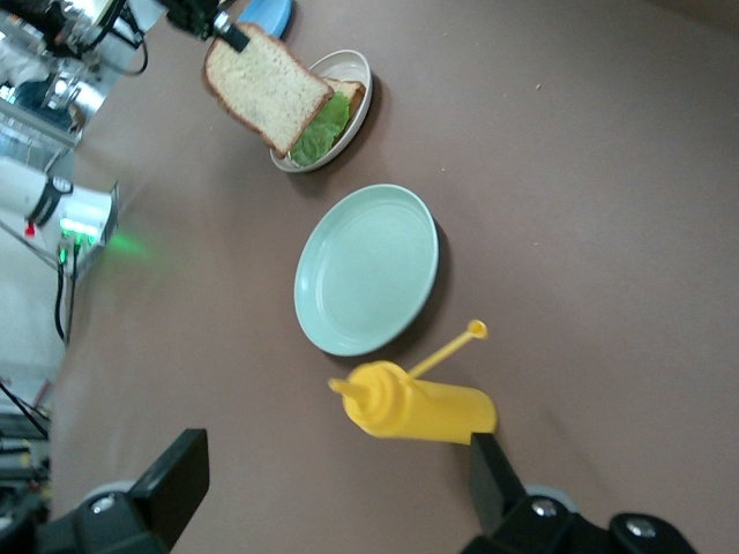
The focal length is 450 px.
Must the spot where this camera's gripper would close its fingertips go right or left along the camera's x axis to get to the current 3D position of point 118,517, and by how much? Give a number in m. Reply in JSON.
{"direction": "left", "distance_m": 0.047}

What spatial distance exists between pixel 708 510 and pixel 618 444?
2.26 inches

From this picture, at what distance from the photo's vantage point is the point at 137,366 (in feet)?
2.56

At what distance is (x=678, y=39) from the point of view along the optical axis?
379 mm

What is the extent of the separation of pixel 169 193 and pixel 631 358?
0.91 m

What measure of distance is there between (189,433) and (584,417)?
0.29m

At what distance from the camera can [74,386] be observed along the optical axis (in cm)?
92.6

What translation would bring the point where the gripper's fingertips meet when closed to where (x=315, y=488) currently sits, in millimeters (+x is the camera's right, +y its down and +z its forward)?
(-48, 158, 297)

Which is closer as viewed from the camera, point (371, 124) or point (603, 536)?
point (603, 536)

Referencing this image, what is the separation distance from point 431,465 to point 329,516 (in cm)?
12.7

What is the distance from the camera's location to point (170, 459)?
12.6cm

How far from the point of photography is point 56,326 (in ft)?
3.53

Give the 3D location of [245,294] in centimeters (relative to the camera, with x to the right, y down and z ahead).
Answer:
(-18.5, 2.3, 65.1)

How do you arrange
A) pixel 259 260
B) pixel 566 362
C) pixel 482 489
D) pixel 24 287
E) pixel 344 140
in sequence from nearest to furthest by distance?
pixel 482 489, pixel 566 362, pixel 344 140, pixel 259 260, pixel 24 287

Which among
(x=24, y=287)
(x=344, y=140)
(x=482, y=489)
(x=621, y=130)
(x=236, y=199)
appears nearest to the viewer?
(x=482, y=489)

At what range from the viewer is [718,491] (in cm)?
27.3

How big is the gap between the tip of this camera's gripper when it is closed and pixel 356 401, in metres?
0.12

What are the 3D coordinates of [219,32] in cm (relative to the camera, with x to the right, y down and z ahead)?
(-19.4, -31.4, 56.4)

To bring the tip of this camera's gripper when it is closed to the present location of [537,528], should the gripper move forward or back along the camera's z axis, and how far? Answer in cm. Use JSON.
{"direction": "back", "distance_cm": 6.7}

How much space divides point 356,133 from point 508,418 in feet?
1.38

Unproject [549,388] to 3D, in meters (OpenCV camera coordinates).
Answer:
(0.140, 0.087, 0.352)

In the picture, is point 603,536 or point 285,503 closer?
point 603,536

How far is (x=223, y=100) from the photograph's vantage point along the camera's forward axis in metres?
0.61

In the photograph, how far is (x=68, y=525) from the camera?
100mm

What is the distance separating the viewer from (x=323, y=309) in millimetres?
527

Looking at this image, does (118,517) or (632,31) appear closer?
(118,517)

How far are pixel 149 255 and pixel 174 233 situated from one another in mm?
93
